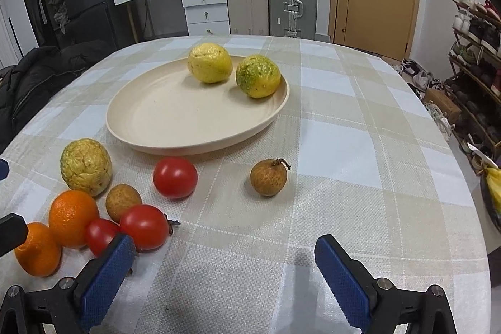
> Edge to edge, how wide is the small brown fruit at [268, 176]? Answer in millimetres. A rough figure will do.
about 29mm
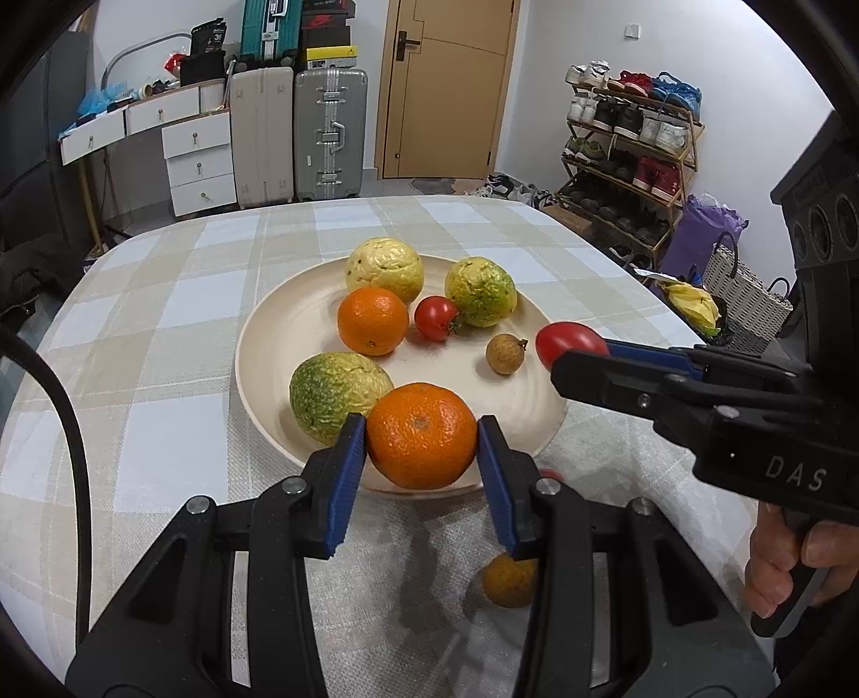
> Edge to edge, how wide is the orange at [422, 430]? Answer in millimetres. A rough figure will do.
about 38mm
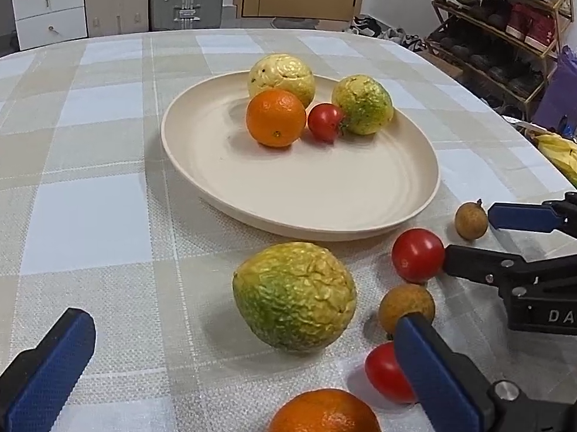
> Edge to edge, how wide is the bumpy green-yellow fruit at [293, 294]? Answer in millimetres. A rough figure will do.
about 44mm
